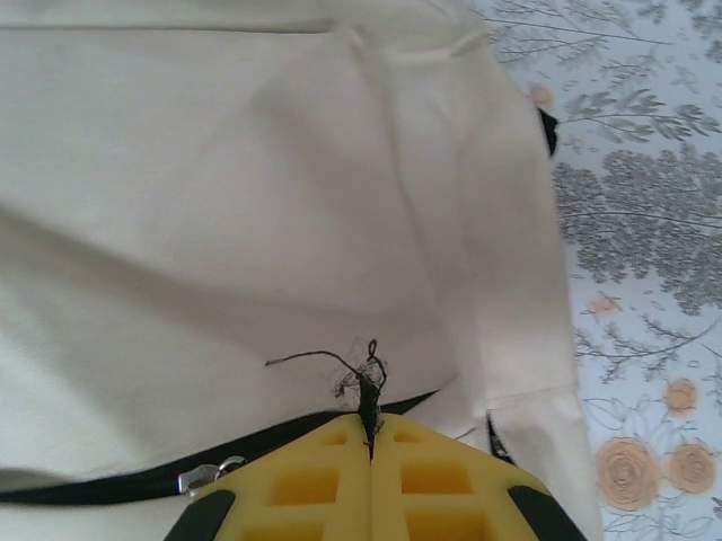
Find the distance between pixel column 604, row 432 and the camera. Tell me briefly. Pixel column 604, row 432 has a depth from the camera of 24.0 centimetres.
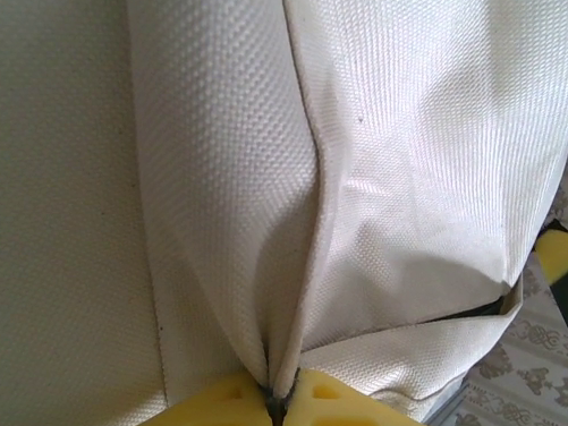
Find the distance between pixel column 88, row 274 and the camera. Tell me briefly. Pixel column 88, row 274 has a depth from the camera of 9.1 centimetres.
